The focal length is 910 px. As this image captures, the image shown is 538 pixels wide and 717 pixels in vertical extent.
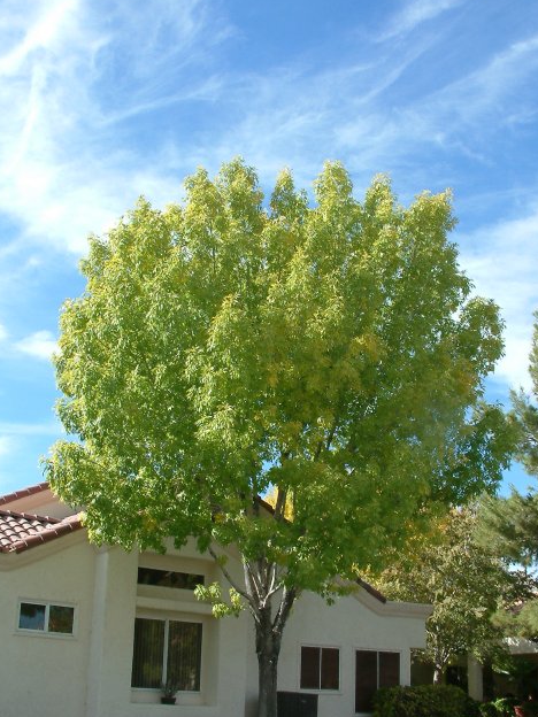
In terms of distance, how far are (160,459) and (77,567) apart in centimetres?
426

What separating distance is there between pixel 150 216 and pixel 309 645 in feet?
37.7

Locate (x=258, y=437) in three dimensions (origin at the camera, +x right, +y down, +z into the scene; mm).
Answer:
(-197, 1423, 16375)

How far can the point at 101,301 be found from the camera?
1802 centimetres

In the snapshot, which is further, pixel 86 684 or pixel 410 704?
pixel 410 704

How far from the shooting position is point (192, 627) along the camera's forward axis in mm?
21040

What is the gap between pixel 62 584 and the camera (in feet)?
63.0

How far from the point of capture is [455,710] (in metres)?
23.3

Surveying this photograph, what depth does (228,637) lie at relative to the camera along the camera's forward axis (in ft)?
68.7

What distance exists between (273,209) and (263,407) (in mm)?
5001

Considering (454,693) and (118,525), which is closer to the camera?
(118,525)

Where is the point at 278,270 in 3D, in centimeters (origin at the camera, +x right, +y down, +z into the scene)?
(20, -177, 1820)

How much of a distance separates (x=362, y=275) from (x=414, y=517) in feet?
16.2

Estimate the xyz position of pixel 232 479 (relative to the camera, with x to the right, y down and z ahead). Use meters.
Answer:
(-0.66, 2.22, 16.60)

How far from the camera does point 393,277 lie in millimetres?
18568

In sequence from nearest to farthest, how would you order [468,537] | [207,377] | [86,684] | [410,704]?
[207,377] → [86,684] → [410,704] → [468,537]

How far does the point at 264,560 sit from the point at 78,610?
13.6 ft

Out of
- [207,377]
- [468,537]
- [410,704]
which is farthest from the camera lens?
[468,537]

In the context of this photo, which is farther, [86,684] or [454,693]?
[454,693]

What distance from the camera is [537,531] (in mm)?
24338

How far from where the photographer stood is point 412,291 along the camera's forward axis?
723 inches

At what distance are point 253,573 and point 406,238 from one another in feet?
25.5

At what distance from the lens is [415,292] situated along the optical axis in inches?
724
